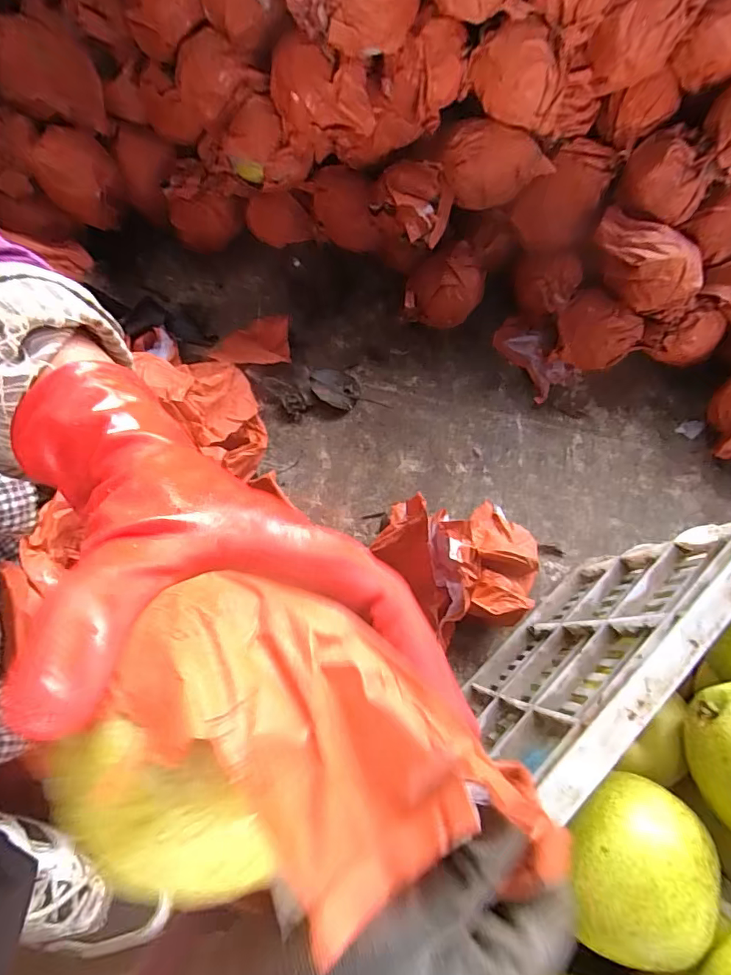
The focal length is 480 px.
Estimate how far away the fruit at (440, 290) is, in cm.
59.4
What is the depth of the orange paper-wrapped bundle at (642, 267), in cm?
53.0
